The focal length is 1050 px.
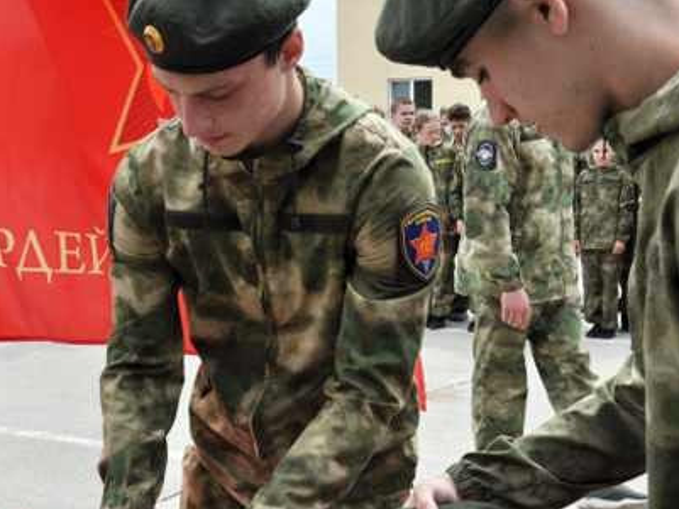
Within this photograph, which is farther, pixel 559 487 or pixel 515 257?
pixel 515 257

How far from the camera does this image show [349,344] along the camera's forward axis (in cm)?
157

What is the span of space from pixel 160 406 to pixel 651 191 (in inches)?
42.6

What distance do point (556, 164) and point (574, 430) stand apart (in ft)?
11.1

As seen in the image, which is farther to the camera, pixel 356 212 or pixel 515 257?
pixel 515 257

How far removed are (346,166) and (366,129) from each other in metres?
0.07

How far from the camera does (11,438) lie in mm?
5189

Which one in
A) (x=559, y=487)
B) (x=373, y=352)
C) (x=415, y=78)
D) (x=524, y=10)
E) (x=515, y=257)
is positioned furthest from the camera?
(x=415, y=78)

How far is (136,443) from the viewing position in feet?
5.49

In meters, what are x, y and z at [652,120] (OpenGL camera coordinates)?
(0.24, 0.10, -0.82)

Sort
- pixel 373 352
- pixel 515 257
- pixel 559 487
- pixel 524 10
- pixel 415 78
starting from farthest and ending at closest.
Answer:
pixel 415 78 → pixel 515 257 → pixel 373 352 → pixel 559 487 → pixel 524 10

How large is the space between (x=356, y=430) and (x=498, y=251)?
277 cm

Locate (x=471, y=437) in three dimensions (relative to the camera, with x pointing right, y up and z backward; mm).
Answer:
(632, -875, -4992)

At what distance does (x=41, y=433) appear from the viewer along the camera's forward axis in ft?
17.3

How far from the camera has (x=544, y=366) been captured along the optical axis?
437 cm

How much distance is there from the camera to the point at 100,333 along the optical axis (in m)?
2.47

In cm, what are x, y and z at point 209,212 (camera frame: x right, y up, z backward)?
(-21, 7, -170)

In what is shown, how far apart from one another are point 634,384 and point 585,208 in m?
7.25

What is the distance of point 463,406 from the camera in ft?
18.5

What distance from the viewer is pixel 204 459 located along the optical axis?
1.87 metres

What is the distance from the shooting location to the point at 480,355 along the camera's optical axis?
169 inches

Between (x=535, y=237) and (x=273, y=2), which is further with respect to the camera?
(x=535, y=237)

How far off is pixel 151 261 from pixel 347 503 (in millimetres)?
526
